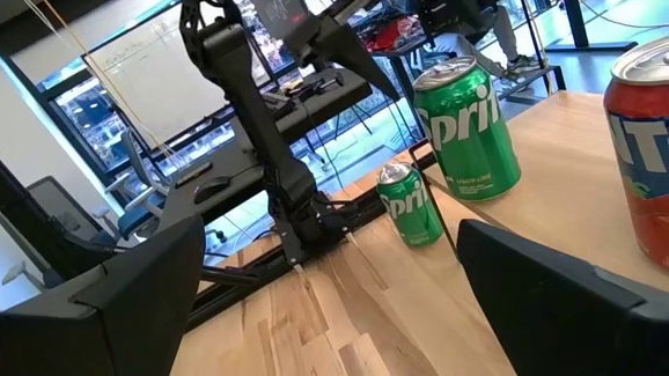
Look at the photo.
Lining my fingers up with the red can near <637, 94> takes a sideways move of 5.6 in right.
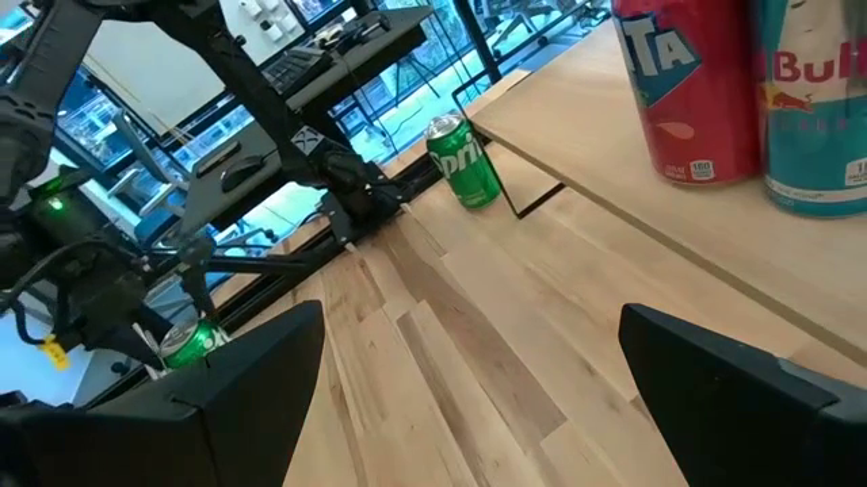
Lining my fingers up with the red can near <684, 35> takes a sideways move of 3.8 in right.
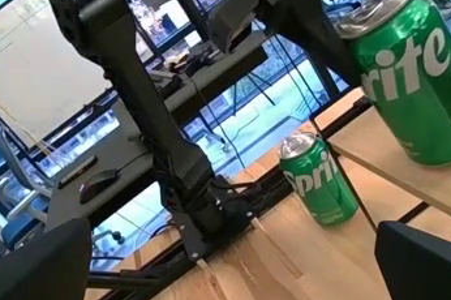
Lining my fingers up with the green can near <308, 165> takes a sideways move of 4.5 in right.
